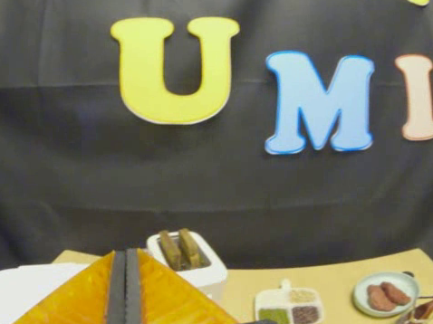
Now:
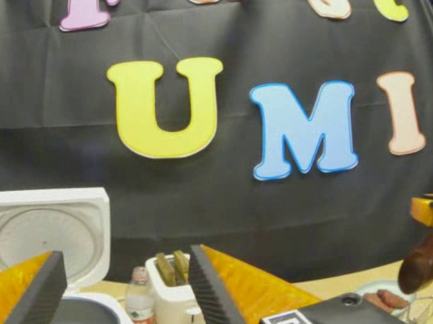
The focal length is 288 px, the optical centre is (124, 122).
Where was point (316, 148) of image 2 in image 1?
[331, 124]
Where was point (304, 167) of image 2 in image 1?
[318, 144]
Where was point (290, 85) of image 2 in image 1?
[308, 55]
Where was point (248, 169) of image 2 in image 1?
[260, 141]
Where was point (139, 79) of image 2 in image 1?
[147, 36]
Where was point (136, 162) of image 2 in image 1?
[139, 127]
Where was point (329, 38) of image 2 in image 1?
[350, 12]
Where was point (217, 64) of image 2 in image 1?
[233, 26]
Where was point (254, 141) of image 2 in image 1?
[268, 111]
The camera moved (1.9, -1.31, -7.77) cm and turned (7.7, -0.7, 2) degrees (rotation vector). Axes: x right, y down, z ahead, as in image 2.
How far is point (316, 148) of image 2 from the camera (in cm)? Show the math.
Match in image 1: (331, 124)
Lens distortion: too large to triangulate
Depth by eye ≈ 78.1 cm
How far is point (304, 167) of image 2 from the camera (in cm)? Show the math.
Match in image 1: (318, 144)
Lens distortion: too large to triangulate
Depth by eye ≈ 78.9 cm
